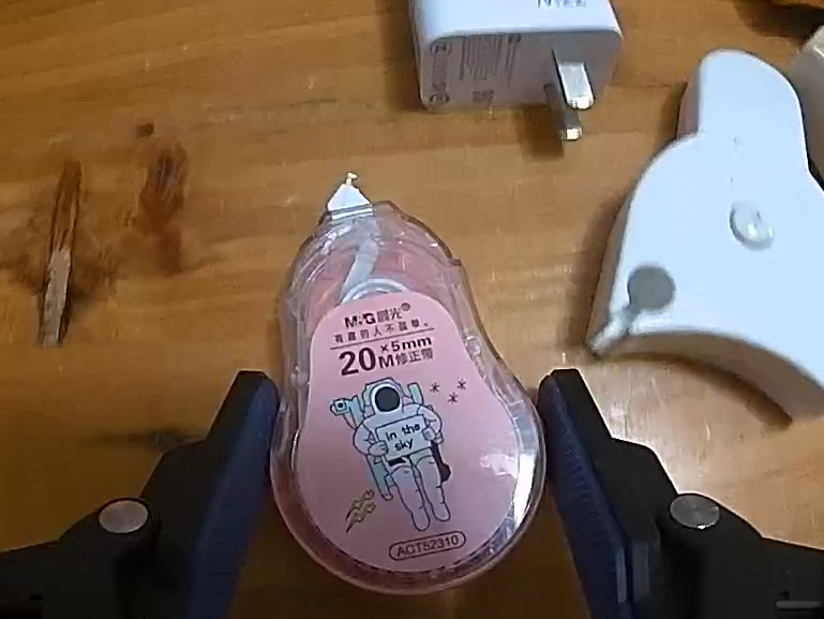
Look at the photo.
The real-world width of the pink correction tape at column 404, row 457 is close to 4 centimeters.
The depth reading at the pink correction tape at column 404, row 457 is 10 centimeters.
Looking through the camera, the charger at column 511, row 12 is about 13 centimeters away.
